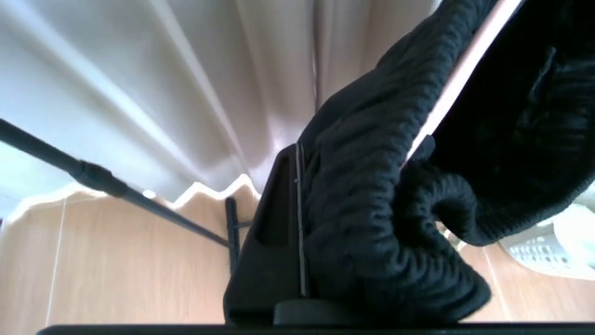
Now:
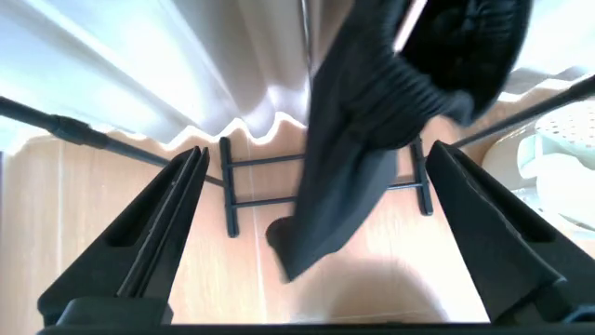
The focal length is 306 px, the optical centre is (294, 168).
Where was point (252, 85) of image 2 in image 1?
[259, 142]
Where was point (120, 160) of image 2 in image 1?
[122, 223]
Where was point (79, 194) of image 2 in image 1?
[77, 260]
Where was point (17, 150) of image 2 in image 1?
[17, 217]
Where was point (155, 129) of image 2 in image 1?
[162, 186]
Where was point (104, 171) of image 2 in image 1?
[105, 236]
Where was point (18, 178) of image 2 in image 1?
[13, 246]
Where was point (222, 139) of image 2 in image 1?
[228, 199]
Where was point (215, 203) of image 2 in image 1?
[219, 265]
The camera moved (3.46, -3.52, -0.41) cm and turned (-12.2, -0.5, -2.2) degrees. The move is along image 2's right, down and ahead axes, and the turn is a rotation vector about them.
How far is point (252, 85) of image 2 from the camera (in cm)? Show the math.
Same point in image 1: (259, 142)
Lens distortion: small
With the camera's turn undone = (259, 142) rotated by (12.2, 0.5, 2.2) degrees = (263, 73)
Parallax in y = 73 - 85 = -12 px
Pixels from centre = 73 - 168 = -95 px
Depth = (focal length * move down - pixels from centre * move ahead) / parallax = (306 * (-3.52) - (-95) * (-0.41)) / (-12) = (-1077.12 - 38.95) / (-12) = -1116.07 / (-12) = 93.0 cm
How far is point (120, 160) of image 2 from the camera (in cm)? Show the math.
Same point in image 1: (122, 223)
Lens distortion: small
With the camera's turn undone = (122, 223) rotated by (12.2, 0.5, 2.2) degrees = (127, 151)
Parallax in y = 151 - 160 = -9 px, too small to triangulate
Estimated depth: about 132.1 cm
